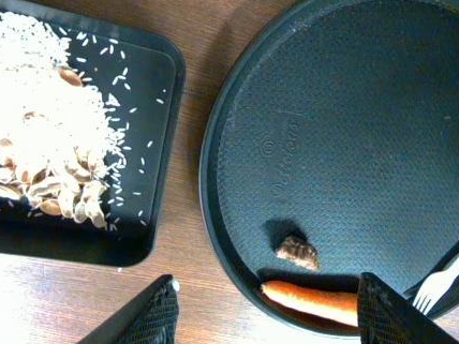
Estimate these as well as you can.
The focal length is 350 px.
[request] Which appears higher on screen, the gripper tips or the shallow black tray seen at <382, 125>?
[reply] The shallow black tray seen at <382, 125>
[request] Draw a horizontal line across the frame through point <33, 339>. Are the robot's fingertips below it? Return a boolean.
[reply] False
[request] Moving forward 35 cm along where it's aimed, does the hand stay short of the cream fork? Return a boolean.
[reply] False
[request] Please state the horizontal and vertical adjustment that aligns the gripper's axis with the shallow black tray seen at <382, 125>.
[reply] Right by 10.8 cm; down by 3.8 cm
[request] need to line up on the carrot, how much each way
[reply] Right by 6.0 cm; down by 20.4 cm
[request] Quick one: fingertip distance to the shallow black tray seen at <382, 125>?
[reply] 27.3 cm
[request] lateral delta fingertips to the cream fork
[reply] Right by 18.8 cm
